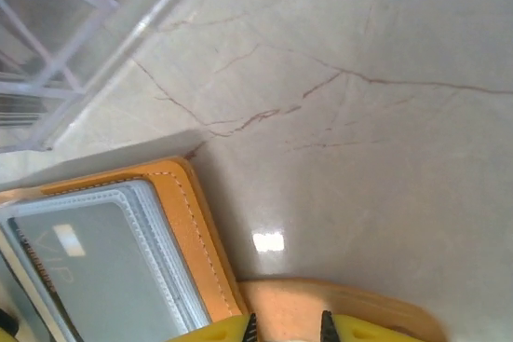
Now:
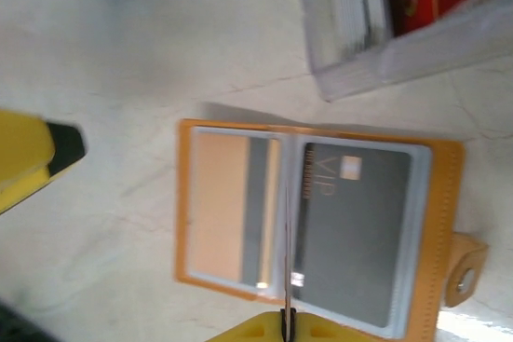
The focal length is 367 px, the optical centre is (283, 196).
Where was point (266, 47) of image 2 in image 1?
out of view
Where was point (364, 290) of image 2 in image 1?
out of view
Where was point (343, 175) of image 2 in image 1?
[68, 253]
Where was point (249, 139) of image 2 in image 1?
out of view
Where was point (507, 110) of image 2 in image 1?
[224, 83]
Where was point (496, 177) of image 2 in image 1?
[259, 191]
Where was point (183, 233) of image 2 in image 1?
out of view
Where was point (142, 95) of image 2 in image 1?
out of view
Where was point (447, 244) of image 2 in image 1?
[238, 307]
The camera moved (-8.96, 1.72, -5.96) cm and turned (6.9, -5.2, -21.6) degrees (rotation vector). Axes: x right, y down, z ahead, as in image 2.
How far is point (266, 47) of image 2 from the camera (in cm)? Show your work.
In image 1: out of view, so can't triangulate
Depth by eye: about 20.6 cm
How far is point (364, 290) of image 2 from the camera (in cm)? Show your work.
In image 1: out of view, so can't triangulate
Depth by eye: about 18.1 cm
